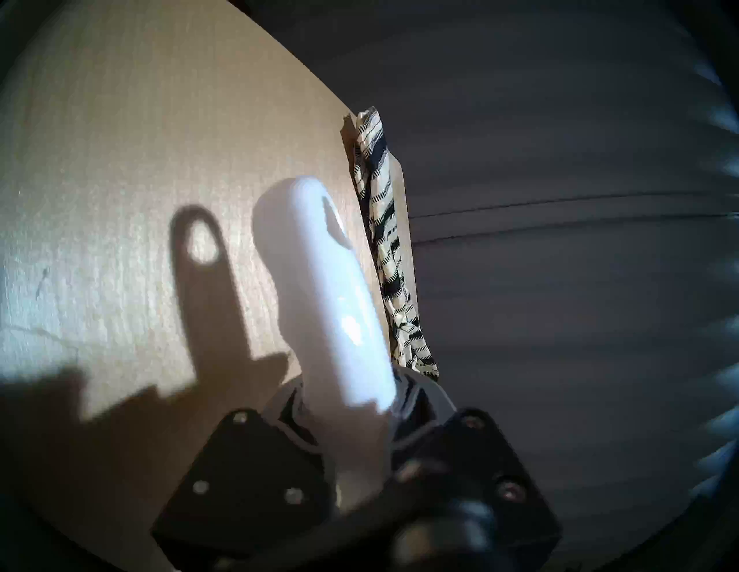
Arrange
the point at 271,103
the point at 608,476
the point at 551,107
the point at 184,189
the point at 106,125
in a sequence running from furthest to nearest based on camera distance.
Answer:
the point at 608,476 > the point at 551,107 > the point at 271,103 > the point at 184,189 > the point at 106,125

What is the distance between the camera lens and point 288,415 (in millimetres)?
85

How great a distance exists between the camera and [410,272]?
425 millimetres

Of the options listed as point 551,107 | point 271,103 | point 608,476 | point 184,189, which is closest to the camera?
point 184,189

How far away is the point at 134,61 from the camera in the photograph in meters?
0.065

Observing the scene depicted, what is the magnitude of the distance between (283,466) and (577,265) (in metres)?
1.086

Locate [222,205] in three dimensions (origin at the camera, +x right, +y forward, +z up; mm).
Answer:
(-54, 103, 30)

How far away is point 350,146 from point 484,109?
0.880m

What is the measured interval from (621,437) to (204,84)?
4.823ft

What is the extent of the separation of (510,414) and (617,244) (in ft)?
2.358

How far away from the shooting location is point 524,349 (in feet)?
3.163

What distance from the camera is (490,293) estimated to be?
97.1cm

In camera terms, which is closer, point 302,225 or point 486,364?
point 302,225

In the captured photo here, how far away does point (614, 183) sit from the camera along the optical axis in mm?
765

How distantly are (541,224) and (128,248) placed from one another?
1.046 m

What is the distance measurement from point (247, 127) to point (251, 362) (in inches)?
4.01

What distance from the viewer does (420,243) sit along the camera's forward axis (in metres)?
1.017

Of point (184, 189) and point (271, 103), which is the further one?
point (271, 103)

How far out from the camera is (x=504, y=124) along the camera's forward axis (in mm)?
846

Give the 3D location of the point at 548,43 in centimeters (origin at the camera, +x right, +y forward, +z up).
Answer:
(62.0, 74.1, 81.5)

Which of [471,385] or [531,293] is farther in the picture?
[471,385]

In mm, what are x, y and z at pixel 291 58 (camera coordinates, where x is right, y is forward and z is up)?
(-44, 151, 137)

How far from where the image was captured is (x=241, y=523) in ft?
0.151
